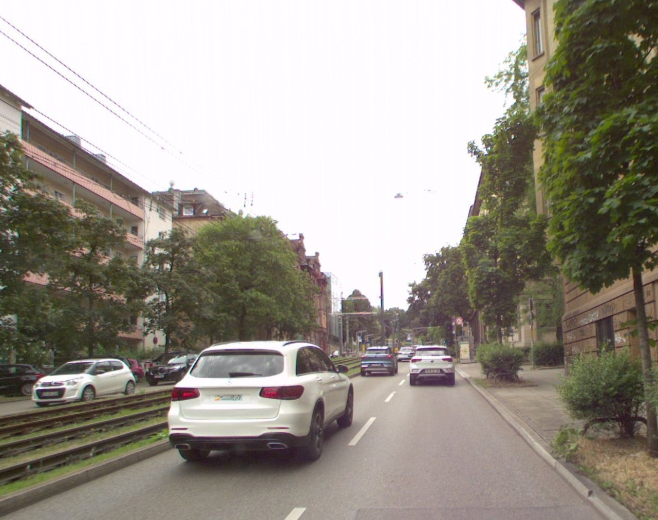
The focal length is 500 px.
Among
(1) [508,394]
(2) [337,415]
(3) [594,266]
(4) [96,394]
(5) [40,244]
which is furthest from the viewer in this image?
(5) [40,244]

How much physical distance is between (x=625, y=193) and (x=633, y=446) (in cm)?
292

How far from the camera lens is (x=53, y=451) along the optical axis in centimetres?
859

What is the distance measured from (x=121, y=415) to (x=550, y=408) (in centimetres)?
1006

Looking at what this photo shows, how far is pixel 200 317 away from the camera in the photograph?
35934 millimetres

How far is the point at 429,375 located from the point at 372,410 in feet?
22.0

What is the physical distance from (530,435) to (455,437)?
133 cm

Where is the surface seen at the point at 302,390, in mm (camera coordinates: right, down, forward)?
(-298, 1603, 6195)

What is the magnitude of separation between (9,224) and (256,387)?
19871 millimetres

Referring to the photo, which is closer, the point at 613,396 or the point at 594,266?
the point at 594,266

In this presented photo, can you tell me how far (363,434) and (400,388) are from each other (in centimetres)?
933

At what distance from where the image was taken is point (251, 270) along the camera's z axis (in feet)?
160

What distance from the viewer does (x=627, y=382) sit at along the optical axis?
4.84m

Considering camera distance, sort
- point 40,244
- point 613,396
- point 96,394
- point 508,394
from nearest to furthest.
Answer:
point 613,396 → point 508,394 → point 96,394 → point 40,244

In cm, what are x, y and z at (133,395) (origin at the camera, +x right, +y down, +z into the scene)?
(-663, 476, 1854)

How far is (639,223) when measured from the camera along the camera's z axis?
4.18 metres

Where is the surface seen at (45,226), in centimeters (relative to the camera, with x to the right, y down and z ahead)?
(-1075, -102, 2268)

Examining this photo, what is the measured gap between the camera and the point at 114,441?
835 centimetres

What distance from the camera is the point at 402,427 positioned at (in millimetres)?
8774

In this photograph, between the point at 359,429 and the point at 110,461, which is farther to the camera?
the point at 359,429

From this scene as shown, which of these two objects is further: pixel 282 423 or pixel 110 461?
pixel 110 461

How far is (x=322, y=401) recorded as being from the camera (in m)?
7.08

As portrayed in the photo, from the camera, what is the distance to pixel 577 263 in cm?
508
